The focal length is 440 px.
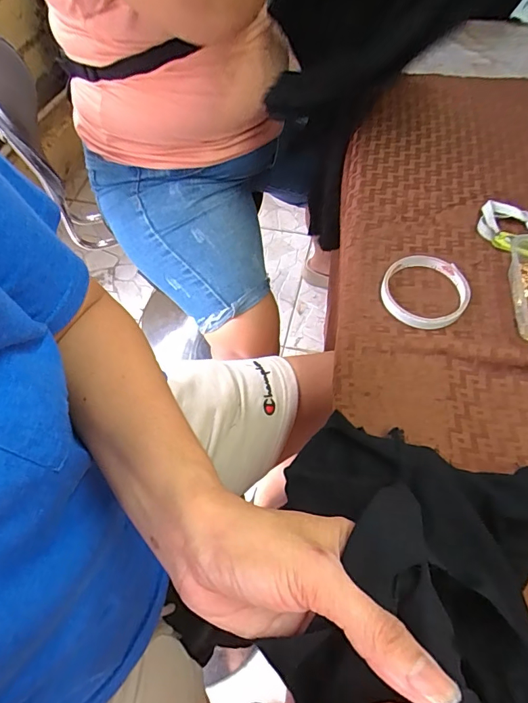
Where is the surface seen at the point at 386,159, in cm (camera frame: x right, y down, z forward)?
(15.7, -24.5, 55.7)

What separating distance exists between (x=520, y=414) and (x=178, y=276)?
500 millimetres

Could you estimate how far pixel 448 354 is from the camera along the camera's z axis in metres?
0.414

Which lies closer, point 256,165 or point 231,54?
point 231,54

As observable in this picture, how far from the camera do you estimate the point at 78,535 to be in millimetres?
291

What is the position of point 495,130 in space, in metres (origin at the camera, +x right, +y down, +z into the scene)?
(0.316, -0.301, 0.595)

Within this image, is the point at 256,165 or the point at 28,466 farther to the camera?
the point at 256,165

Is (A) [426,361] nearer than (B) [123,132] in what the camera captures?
Yes

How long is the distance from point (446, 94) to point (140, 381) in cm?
62.5

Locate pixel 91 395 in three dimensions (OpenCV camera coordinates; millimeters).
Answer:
(-114, 29, 289)

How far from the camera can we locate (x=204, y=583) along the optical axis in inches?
8.11

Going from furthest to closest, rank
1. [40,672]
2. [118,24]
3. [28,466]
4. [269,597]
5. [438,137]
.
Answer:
[438,137] > [118,24] > [40,672] > [28,466] > [269,597]

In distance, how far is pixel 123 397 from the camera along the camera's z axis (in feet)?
0.914

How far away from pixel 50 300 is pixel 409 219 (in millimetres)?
390

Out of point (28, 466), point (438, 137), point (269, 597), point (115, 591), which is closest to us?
point (269, 597)

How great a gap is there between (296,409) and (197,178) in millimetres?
394

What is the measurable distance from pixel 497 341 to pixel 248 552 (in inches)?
13.23

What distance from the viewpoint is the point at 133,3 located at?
0.448 meters

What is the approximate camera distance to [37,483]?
0.247 metres

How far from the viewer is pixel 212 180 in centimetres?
68.9

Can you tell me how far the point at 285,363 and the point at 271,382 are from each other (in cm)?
4.4

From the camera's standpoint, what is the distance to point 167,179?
66.9cm

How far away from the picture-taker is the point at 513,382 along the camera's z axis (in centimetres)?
41.2
